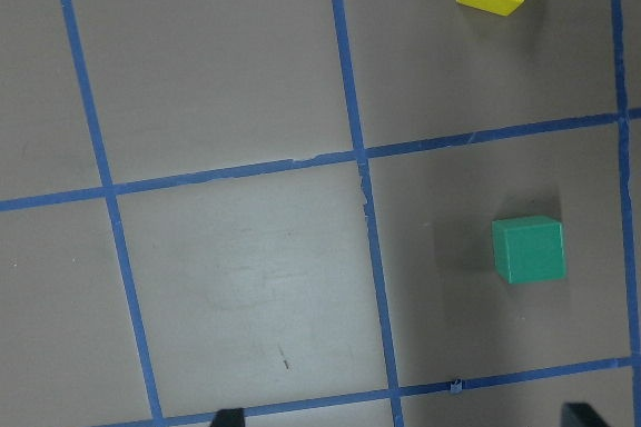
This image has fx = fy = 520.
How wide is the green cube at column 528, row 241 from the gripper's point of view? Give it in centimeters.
6.0 cm.
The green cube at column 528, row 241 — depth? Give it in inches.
17.3 in.
